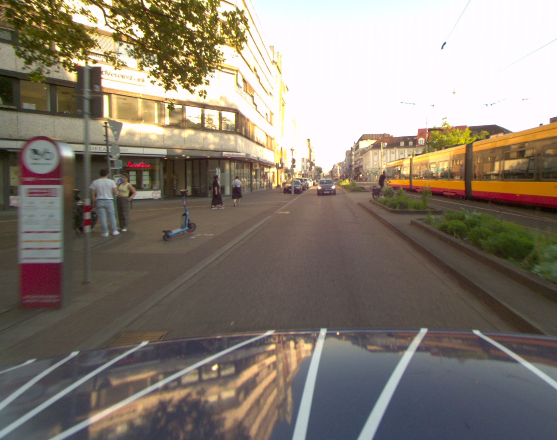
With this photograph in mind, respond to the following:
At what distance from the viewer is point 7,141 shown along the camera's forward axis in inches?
648

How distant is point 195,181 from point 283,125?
27366mm

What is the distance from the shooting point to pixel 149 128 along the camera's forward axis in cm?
1980

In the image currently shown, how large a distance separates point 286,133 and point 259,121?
74.6 ft

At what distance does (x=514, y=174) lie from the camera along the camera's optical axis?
11076 mm

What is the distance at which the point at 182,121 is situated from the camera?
85.1 feet

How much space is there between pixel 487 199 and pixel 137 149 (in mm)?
20050

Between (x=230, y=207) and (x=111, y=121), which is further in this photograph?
(x=111, y=121)

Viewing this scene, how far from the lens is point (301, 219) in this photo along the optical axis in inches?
480

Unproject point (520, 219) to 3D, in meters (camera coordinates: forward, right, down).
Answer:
(9.25, 8.41, 0.06)

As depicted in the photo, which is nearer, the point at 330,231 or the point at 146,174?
the point at 330,231

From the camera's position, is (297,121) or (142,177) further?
(297,121)

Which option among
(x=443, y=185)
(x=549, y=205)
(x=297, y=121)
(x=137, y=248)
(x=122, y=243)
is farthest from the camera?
(x=297, y=121)

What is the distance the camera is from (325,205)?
16959 mm

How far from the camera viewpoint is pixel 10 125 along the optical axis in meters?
16.4

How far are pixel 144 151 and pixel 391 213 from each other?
15.6m

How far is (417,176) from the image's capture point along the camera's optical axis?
24.5 meters

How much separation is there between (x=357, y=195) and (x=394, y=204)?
14681mm

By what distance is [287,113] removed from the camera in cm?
5214

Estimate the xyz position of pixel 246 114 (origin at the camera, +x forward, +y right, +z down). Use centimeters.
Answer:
(2552, -267, -915)

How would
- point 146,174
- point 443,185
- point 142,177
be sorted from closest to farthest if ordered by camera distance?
point 443,185 → point 146,174 → point 142,177

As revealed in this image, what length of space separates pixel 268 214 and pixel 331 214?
3.10 metres

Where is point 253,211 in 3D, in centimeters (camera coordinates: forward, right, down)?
(1546, -115, -47)
